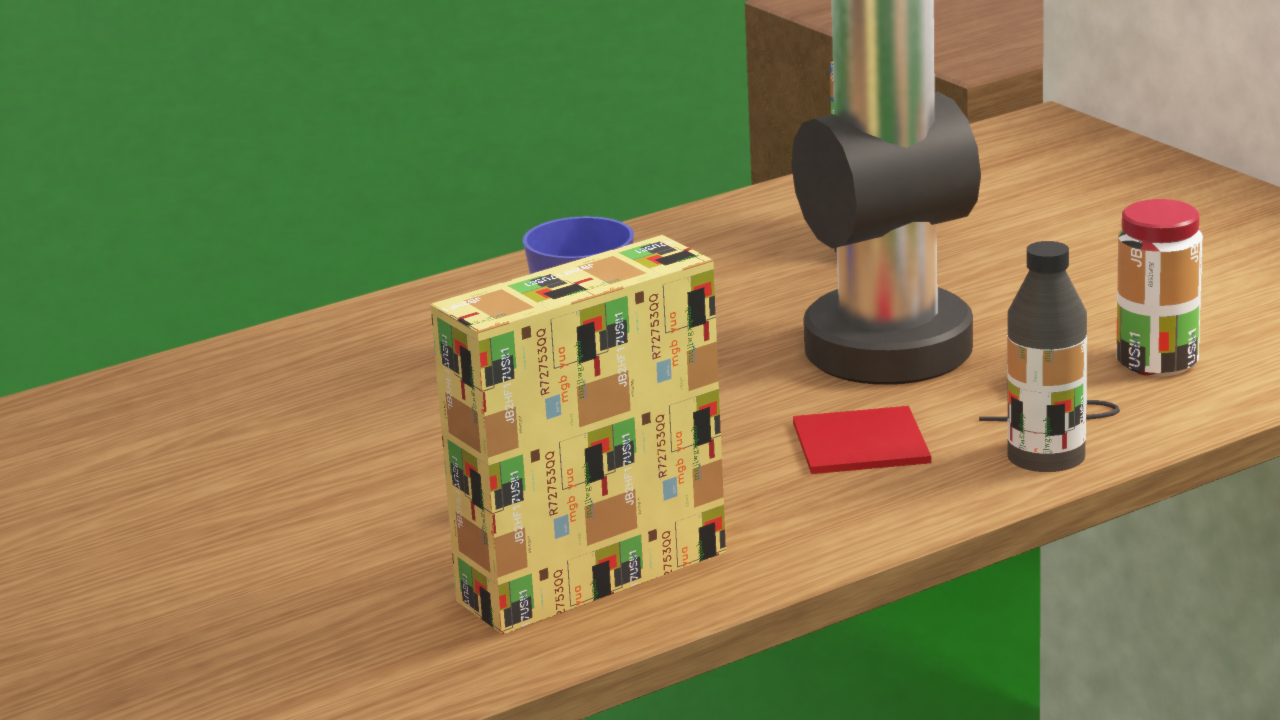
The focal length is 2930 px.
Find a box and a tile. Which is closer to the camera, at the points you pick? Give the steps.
Box: pixel (580, 430), depth: about 192.4 cm
Tile: pixel (861, 439), depth: about 217.2 cm
Comparison: 192.4 < 217.2
Closer: box
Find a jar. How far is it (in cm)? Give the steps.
Location: (1159, 287)
Opposite edges: (1156, 376), (1161, 199)
Size in the image = sqrt((1161 - 1156)^2 + (376 - 199)^2) = 177 px
Real size: about 13.6 cm
Distance from the camera = focal length * real size / size in the image = 2930 * 13.6 / 177 = 225.1 cm
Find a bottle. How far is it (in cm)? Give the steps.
Location: (1046, 365)
Opposite edges: (1047, 241), (1047, 471)
Size in the image = 471 - 241 = 230 px
Real size: about 16.9 cm
Distance from the camera = focal length * real size / size in the image = 2930 * 16.9 / 230 = 215.3 cm
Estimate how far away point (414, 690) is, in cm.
188.1
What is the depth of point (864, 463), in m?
2.138
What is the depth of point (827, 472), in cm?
213.7
